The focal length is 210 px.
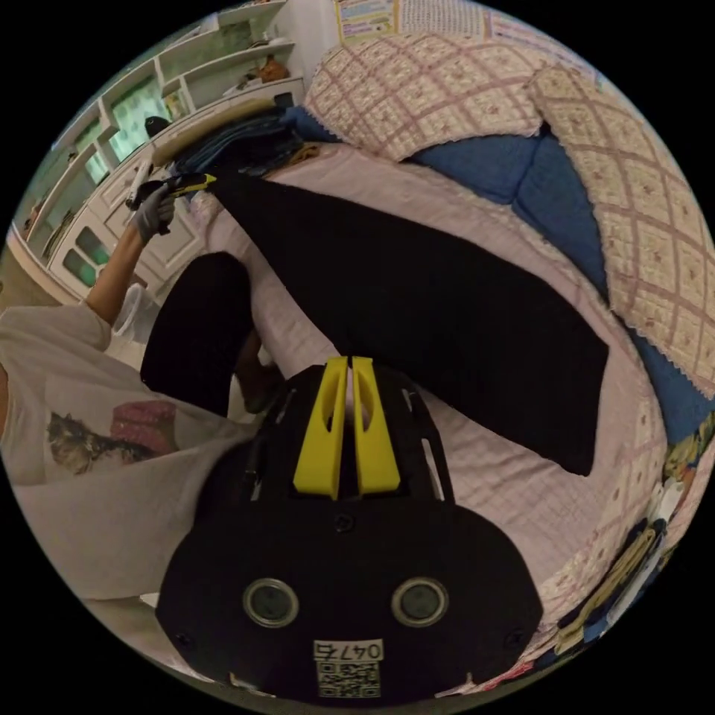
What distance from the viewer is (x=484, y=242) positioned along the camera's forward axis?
18.27 inches

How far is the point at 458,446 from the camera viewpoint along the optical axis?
31.1cm

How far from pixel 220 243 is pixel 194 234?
1.433 m

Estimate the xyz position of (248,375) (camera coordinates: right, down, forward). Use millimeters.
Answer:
(-460, 57, 782)

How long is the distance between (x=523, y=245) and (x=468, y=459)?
61.7 centimetres

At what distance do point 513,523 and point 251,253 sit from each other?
84.9 centimetres

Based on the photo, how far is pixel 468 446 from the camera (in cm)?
30.9

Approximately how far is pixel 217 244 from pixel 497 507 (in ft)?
3.372

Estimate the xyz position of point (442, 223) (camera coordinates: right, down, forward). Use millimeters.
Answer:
(230, -388, 491)

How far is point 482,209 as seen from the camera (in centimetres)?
52.2

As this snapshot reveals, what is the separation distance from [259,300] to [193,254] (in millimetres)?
1813

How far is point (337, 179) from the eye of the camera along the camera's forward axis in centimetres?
59.6

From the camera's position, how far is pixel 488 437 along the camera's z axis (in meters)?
0.308

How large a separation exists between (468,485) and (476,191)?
2.932 feet

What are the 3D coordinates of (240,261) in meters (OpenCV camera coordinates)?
(-0.335, -0.278, 0.486)

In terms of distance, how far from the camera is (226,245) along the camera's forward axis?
20.74 inches

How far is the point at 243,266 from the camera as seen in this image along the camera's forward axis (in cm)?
46.5

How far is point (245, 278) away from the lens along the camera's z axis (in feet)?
1.491
